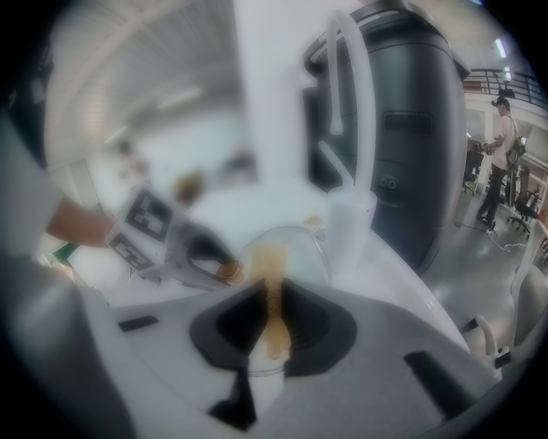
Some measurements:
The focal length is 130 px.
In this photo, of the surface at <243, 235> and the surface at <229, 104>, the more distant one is the surface at <229, 104>.
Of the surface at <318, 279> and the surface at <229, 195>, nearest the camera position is the surface at <318, 279>.
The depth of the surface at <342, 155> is 0.425 meters.
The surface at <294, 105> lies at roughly 0.448 meters from the camera.
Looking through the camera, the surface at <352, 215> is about 0.119 meters away.
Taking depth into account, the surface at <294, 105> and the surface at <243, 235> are 0.558 meters apart.
